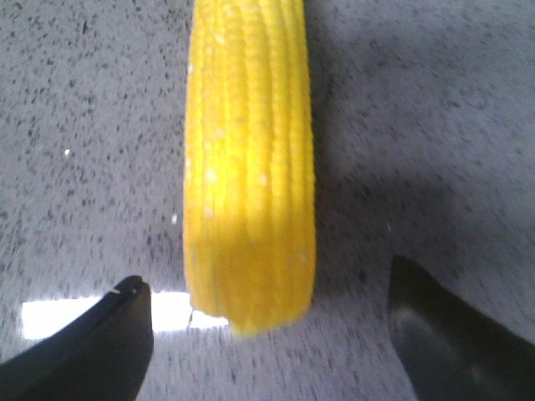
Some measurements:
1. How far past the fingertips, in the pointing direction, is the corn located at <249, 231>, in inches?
approx. 1.2 inches
